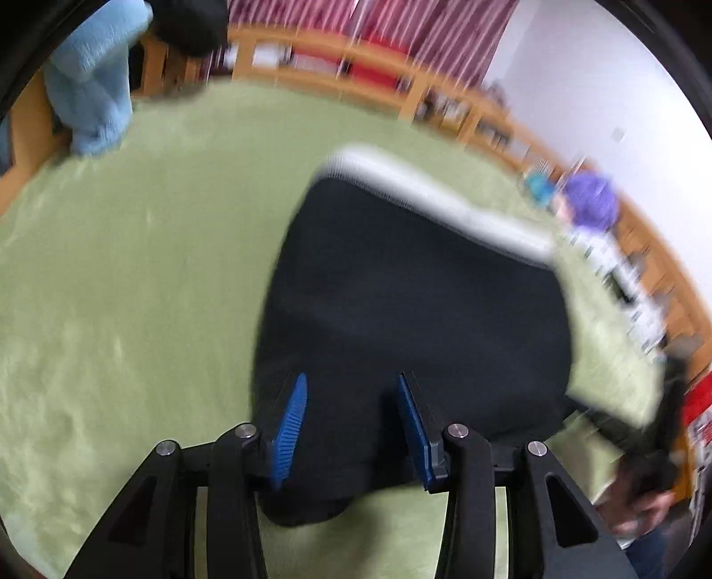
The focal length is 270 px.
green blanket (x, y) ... x=133, y=276
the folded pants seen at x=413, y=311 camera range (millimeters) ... 194
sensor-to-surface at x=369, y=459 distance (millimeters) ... 132
